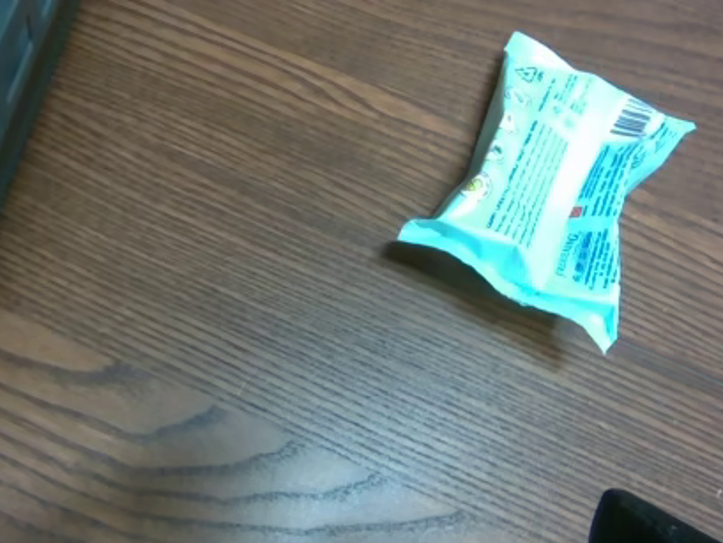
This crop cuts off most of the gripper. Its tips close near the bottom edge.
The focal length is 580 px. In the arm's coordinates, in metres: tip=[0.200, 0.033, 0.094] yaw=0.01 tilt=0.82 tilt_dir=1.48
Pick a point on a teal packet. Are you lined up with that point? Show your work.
Teal packet: pixel (573, 142)
Spot straight below the gripper: (242, 527)
Offset right in the picture ≈ 0.126 m
Offset up in the picture ≈ 0.146 m
Picture right, in the arm's axes = (cos(yaw), sin(yaw)) = (cos(0.01), sin(0.01)) = (1.000, 0.010)
Picture up, in the arm's axes = (-sin(yaw), cos(yaw)) = (-0.010, 1.000)
Move = offset right × picture right + offset up × picture up = 0.126 × (1.000, 0.010) + 0.146 × (-0.010, 1.000) = (0.125, 0.147) m
Target = tip + move = (0.200, 0.033) + (0.125, 0.147) = (0.325, 0.180) m
Distance to move = √(0.125² + 0.147²) = 0.193 m
Lined up (within 0.02 m)? 0.193 ≥ 0.02, so no
